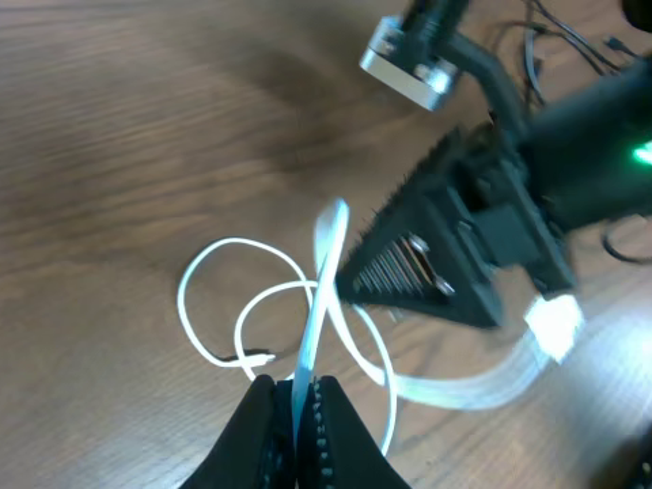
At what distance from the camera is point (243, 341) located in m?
0.325

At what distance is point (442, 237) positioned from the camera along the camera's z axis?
169 mm

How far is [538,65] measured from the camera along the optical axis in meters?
0.565

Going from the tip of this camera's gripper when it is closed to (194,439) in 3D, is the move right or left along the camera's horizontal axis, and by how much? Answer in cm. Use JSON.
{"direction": "left", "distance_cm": 8.2}

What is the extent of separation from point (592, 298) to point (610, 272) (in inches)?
1.82

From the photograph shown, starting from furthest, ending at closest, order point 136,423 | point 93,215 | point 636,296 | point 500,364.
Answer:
1. point 636,296
2. point 500,364
3. point 93,215
4. point 136,423

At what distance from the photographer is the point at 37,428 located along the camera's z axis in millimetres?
259

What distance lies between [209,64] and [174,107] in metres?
0.057

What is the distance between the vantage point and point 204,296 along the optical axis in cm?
32.3

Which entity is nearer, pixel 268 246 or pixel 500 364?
pixel 268 246

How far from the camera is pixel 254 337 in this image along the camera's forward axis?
1.079 ft

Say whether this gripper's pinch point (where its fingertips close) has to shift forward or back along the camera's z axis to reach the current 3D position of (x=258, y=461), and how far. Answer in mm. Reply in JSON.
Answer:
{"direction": "back", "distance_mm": 33}

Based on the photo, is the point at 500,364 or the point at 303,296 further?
the point at 500,364

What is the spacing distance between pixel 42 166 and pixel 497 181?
30.2 centimetres

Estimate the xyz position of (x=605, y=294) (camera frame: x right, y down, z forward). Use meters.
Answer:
(0.299, 0.053, 0.489)

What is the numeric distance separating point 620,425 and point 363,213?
1.075 feet

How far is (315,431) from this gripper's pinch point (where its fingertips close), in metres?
0.019

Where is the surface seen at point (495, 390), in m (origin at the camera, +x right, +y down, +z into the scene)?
(0.149, 0.129, 0.399)

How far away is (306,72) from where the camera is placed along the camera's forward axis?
0.421m

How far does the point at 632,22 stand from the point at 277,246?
25.7 cm

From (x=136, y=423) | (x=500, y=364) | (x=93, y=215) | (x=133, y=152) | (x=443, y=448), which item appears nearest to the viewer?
(x=136, y=423)

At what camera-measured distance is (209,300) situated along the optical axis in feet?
1.060

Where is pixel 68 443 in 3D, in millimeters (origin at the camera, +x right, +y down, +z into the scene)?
(-160, 124, 263)

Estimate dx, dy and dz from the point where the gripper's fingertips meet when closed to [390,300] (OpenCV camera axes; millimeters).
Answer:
(36, -8, 111)

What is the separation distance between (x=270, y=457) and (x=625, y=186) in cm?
16.6

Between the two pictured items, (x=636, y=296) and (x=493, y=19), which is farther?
(x=493, y=19)

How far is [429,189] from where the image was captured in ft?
0.551
